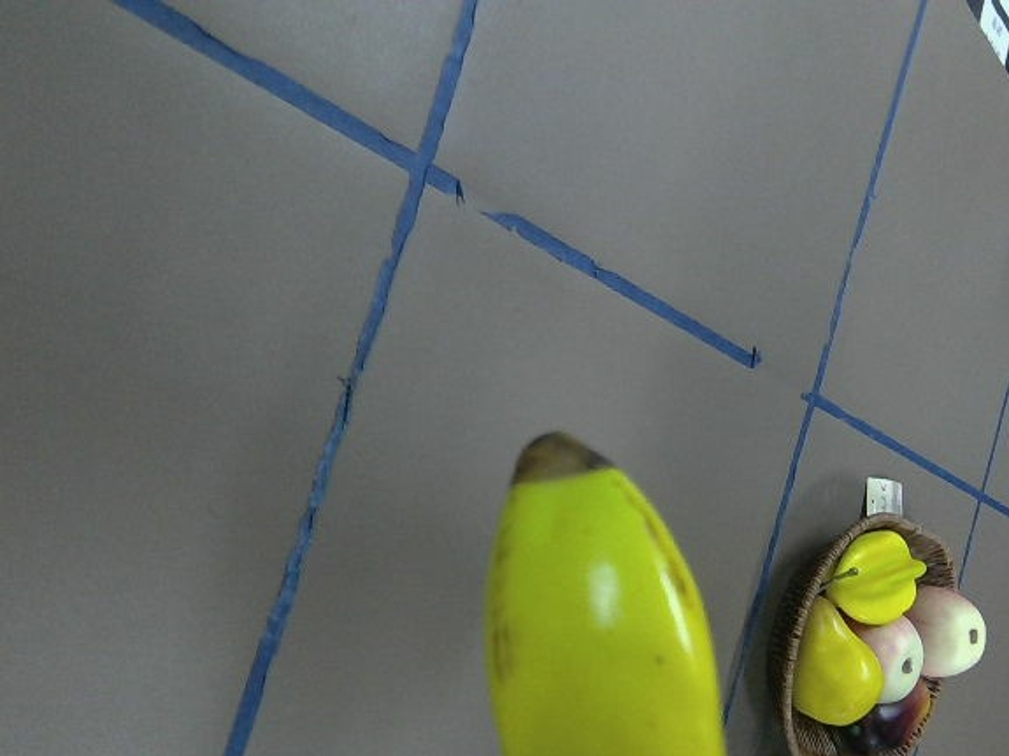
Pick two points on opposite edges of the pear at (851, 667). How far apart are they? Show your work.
Real size ~ 6.8 cm
Edge pixels: (797, 653), (883, 676)
Apparent size = sqrt((883 - 797)**2 + (676 - 653)**2) = 89 px
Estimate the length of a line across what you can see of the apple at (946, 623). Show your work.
Real size ~ 7.9 cm
Edge pixels: (937, 588), (960, 672)
Apparent size = sqrt((960 - 937)**2 + (672 - 588)**2) = 87 px
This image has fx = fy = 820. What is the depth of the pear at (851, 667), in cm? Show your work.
Distance from the camera = focal length * real size / apparent size = 820 * 6.8 / 89 = 62.7 cm
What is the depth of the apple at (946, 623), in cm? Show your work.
Distance from the camera = focal length * real size / apparent size = 820 * 7.9 / 87 = 74.5 cm
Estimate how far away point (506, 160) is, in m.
0.427
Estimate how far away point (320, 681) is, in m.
0.398
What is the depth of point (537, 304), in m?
0.455
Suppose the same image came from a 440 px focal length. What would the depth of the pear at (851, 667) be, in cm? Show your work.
Distance from the camera = focal length * real size / apparent size = 440 * 6.8 / 89 = 33.6 cm
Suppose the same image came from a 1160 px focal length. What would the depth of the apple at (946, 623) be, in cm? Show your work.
Distance from the camera = focal length * real size / apparent size = 1160 * 7.9 / 87 = 105.3 cm
